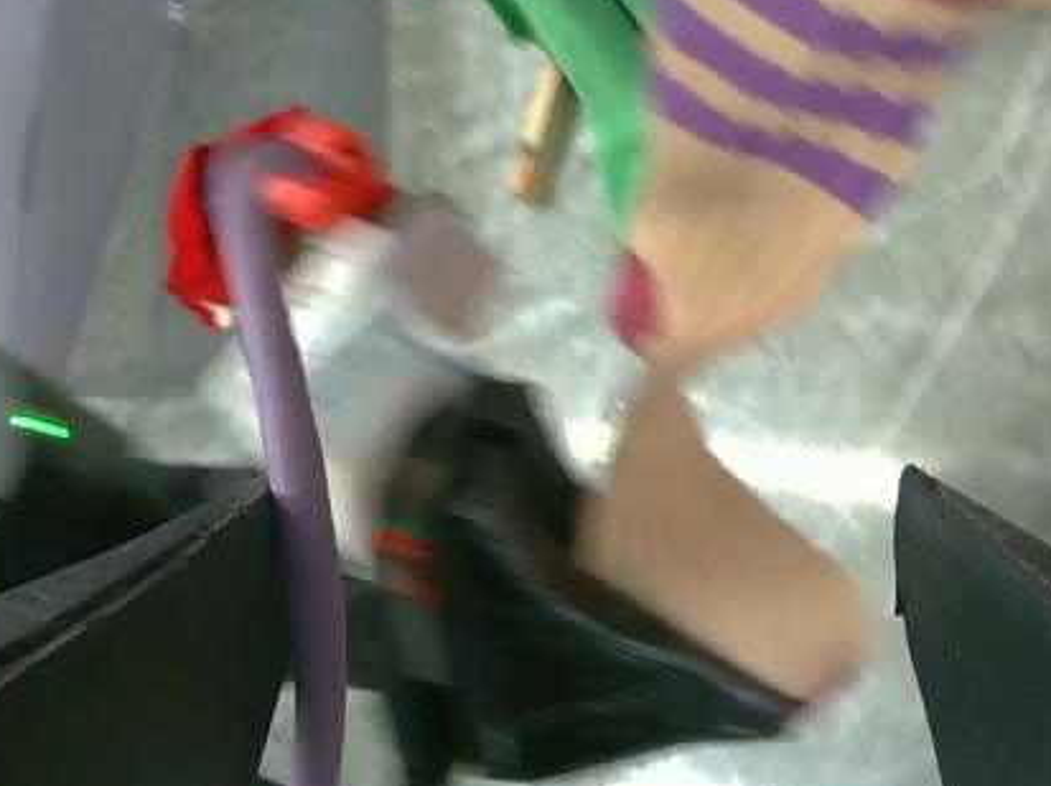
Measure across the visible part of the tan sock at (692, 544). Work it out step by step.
True size: about 8.8 cm
Edge pixels: (616, 460), (826, 692)
Size in pixels = sqrt((826 - 616)^2 + (692 - 460)^2) = 313 px
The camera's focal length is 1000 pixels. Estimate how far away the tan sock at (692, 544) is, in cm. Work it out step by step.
Distance = focal length * true size / size in pixels = 1000 * 8.8 / 313 = 28.1 cm
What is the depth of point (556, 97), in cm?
61.3
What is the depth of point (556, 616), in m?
0.24
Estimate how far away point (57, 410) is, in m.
0.21
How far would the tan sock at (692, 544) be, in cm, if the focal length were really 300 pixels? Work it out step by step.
Distance = focal length * true size / size in pixels = 300 * 8.8 / 313 = 8.4 cm
